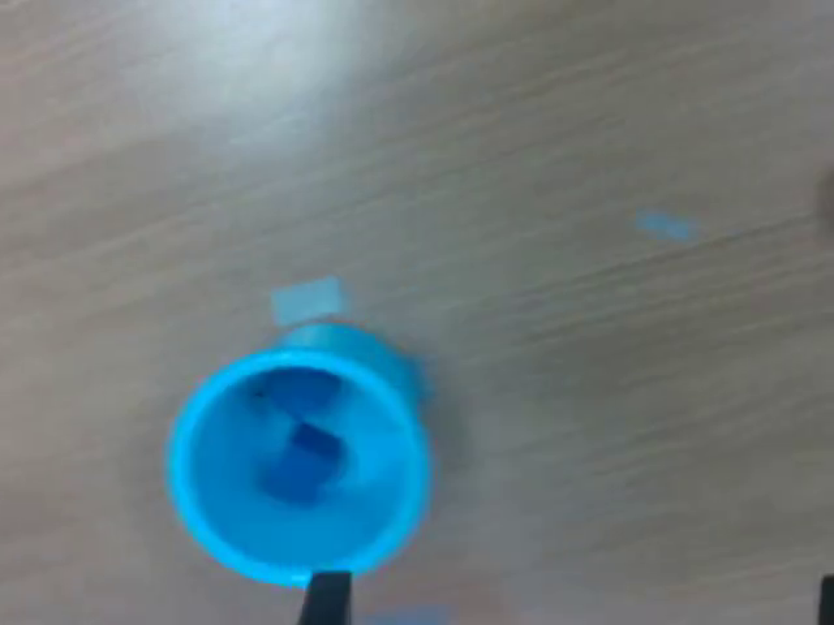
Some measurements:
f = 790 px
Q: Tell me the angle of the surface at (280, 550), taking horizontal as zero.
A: Roughly 89 deg.
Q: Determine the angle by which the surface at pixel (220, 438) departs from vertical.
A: Roughly 8 deg.
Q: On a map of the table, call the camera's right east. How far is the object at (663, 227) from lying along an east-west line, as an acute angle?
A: Roughly 14 deg.
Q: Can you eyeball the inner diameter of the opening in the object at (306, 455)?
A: Roughly 3.7 in.
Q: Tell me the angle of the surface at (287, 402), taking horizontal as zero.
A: Roughly 2 deg.
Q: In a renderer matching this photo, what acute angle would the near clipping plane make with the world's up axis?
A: Roughly 74 deg.
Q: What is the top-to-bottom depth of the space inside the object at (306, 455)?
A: Roughly 2.8 in.
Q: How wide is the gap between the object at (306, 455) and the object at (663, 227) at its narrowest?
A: Roughly 4.5 in.
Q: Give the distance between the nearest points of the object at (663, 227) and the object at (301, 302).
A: Roughly 5.3 in.
